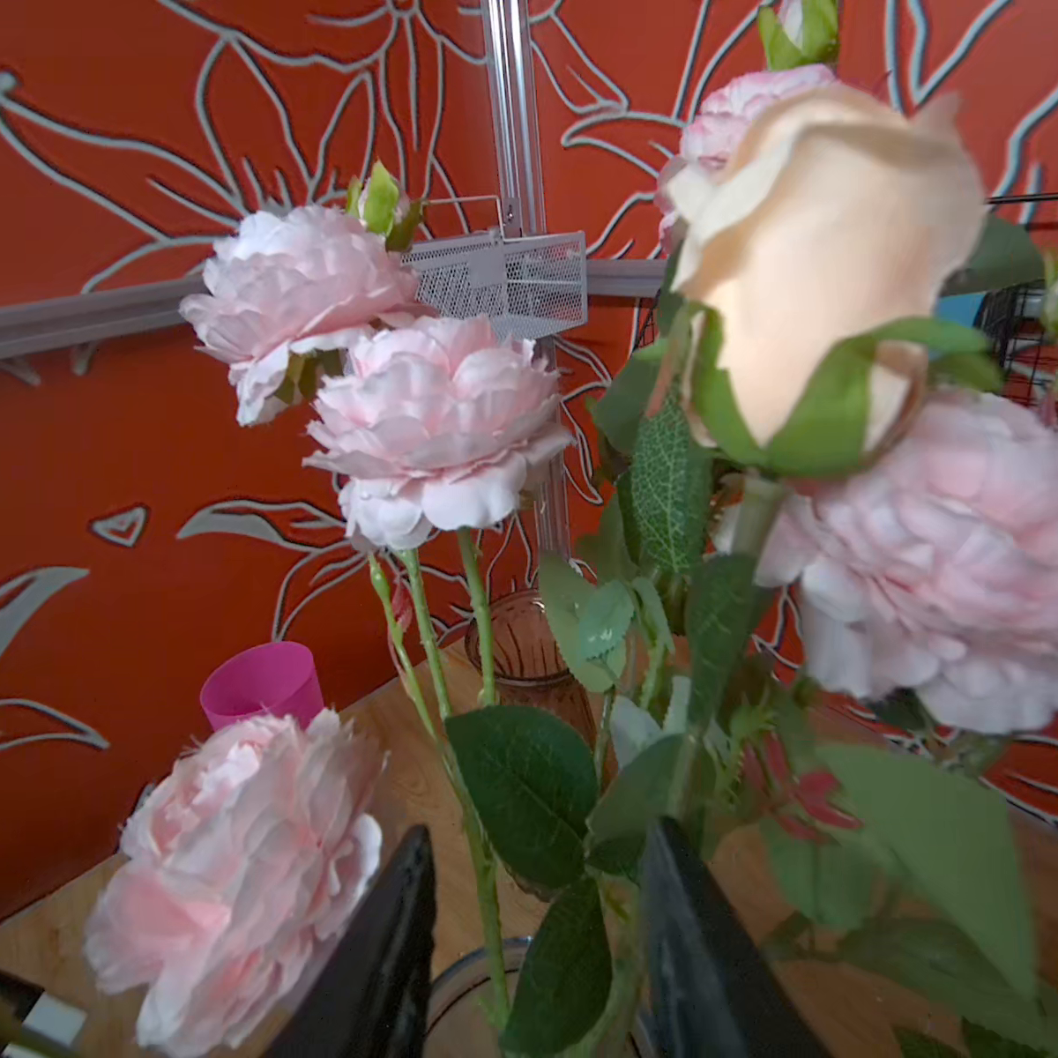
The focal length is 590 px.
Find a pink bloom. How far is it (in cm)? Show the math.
Pixel: (441, 428)
Endpoints: (306, 463), (558, 394)
Apparent size = sqrt((558 - 306)**2 + (463 - 394)**2) = 261 px
Real size ~ 7.0 cm
Distance = focal length * real size / apparent size = 590 * 7.0 / 261 = 15.8 cm
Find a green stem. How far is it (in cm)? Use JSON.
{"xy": [476, 592], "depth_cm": 18.9}
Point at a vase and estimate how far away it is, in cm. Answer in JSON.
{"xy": [465, 1023], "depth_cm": 21.6}
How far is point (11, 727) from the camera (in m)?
0.512
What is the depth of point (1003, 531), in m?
0.104
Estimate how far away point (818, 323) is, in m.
0.092
